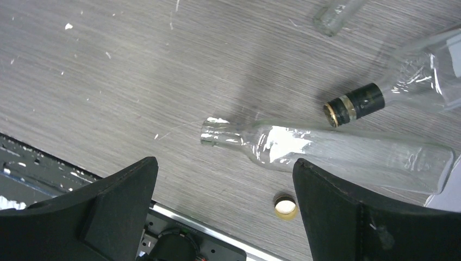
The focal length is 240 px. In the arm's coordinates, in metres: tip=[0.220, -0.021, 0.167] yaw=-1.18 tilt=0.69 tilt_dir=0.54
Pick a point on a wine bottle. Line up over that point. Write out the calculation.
Wine bottle: pixel (385, 160)
Going straight down, the gripper lands at: (238, 127)
Error right in the image: about 0.156 m
Error up in the image: about -0.029 m
Image right, in the arm's axes = (cos(yaw), sin(yaw)) = (cos(-1.18), sin(-1.18)) = (0.381, -0.925)
Image up, in the arm's axes = (-sin(yaw), cos(yaw)) = (0.925, 0.381)
Move = error right * image right + error up * image up = 0.156 * (0.381, -0.925) + (-0.029) * (0.925, 0.381) = (0.033, -0.155) m
New position = tip + move = (0.220, -0.021) + (0.033, -0.155) = (0.253, -0.176) m
Length of the move = sqrt(0.033^2 + (-0.155)^2) = 0.158 m
Already lined up (within 0.02 m)? 0.158 >= 0.02, so no
